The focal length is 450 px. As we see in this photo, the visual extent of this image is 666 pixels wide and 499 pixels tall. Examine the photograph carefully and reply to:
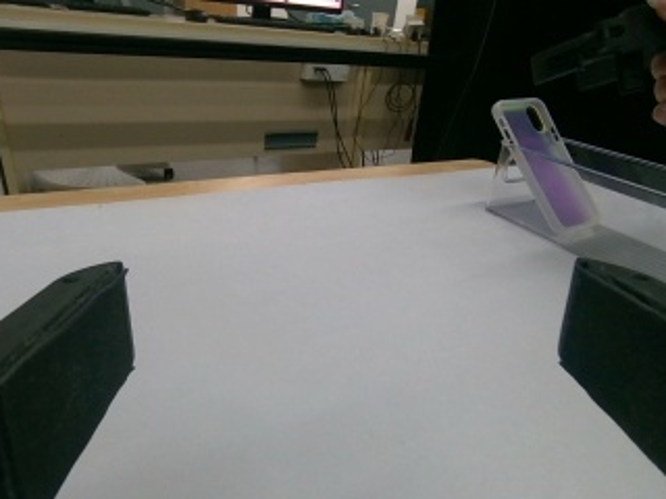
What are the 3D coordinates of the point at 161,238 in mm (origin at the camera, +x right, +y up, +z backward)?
(-136, 9, -347)

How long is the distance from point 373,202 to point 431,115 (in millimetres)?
1196

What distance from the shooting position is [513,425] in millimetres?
222

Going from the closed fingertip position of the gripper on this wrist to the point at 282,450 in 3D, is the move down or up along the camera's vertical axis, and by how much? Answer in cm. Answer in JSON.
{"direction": "down", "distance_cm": 7.8}

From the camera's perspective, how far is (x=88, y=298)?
7.5cm

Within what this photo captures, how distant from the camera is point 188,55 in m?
1.03

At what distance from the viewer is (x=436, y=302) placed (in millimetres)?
312

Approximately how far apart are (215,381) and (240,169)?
1.67 meters

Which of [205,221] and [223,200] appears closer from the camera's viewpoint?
[205,221]

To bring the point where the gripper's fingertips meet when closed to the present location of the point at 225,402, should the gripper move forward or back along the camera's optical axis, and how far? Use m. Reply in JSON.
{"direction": "forward", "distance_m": 0.096}

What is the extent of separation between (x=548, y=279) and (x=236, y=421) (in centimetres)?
27.0

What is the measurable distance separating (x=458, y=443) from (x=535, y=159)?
1.062ft

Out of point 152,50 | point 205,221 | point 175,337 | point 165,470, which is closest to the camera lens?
point 165,470

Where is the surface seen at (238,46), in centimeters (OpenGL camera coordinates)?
(-23.3, 49.7, -108.8)

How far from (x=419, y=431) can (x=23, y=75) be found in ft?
4.51

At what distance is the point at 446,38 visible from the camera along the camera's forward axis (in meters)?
1.45

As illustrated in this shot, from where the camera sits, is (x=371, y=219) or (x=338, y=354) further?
(x=371, y=219)

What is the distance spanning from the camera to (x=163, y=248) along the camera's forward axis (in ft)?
1.09

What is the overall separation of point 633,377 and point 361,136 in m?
1.76

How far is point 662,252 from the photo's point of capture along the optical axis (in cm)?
42.2

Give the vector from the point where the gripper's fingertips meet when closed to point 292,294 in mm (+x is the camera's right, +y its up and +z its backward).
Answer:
(-28, -22, -185)

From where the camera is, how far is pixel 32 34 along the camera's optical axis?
0.85 metres

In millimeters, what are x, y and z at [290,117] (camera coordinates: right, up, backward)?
(-154, 468, -1591)

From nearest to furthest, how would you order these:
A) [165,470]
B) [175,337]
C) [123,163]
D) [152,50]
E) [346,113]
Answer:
1. [165,470]
2. [175,337]
3. [152,50]
4. [123,163]
5. [346,113]

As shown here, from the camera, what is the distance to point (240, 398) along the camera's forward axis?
8.37 inches

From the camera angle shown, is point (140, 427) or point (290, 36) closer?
point (140, 427)

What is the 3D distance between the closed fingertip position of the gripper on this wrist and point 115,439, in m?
0.14
